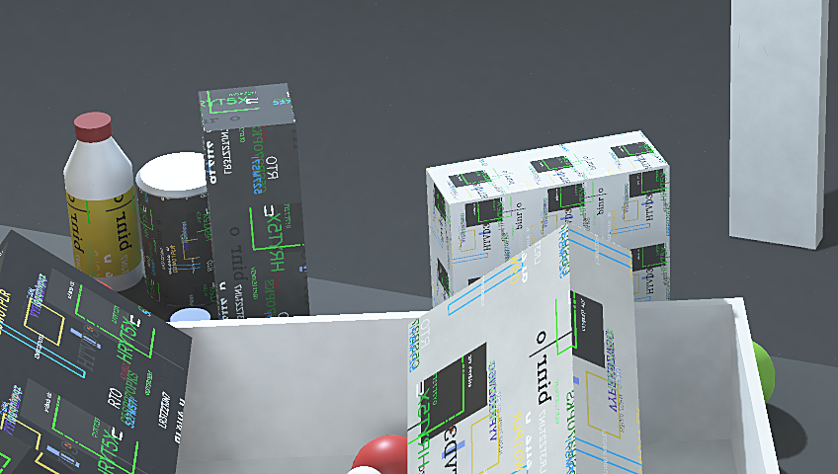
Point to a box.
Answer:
(254,201)

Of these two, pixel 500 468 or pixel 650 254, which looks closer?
pixel 500 468

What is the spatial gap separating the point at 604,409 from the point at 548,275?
0.102 meters

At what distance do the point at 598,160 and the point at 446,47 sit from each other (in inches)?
106.17

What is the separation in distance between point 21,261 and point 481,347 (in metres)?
0.350

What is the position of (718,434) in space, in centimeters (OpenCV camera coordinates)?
(22.4, 14.8, 217.6)

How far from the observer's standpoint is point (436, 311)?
76.32 inches

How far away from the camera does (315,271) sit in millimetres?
4198

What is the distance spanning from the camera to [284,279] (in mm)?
2261

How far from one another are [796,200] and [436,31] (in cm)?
94.3

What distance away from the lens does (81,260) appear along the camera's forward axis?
2.410m

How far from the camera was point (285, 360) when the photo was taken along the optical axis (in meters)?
2.141

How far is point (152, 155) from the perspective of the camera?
4538 mm

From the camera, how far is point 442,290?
7.118 ft

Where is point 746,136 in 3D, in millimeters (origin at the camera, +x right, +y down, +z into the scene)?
(465, -142, 4138)

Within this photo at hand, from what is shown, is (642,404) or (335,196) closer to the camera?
(642,404)

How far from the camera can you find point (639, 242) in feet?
7.094

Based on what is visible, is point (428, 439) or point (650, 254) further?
point (650, 254)

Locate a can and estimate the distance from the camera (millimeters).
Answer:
(176, 230), 2349 millimeters
